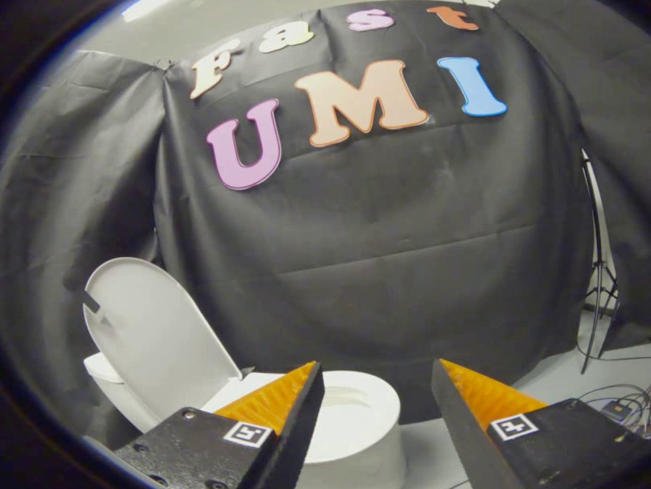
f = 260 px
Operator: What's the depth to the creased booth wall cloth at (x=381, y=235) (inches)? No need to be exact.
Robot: 24 in, roughly.
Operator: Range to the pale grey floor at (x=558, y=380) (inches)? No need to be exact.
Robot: Close to 16 in.
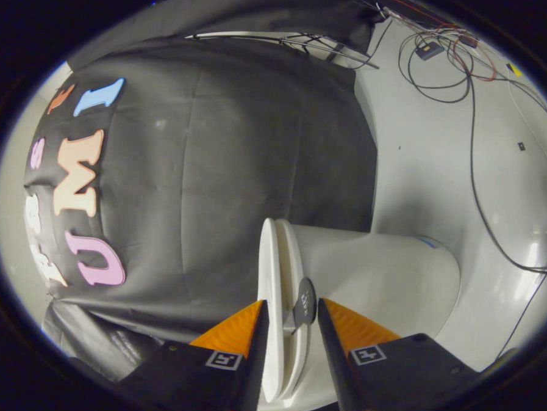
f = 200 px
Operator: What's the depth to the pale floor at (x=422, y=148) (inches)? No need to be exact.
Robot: 11 in, roughly.
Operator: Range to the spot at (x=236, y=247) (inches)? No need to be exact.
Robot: Close to 22 in.
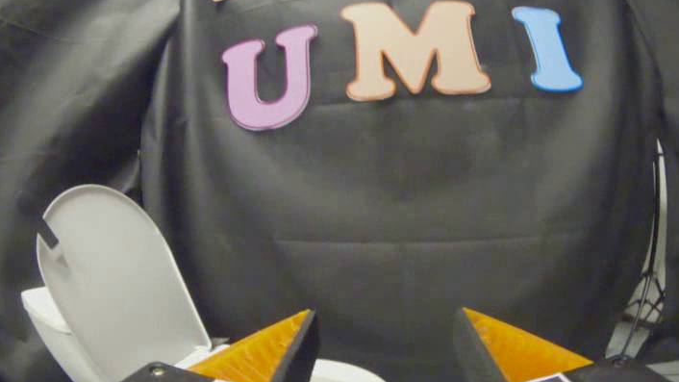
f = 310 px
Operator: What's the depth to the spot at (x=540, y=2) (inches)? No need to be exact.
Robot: 22 in, roughly.
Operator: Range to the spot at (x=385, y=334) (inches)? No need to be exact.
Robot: Close to 24 in.
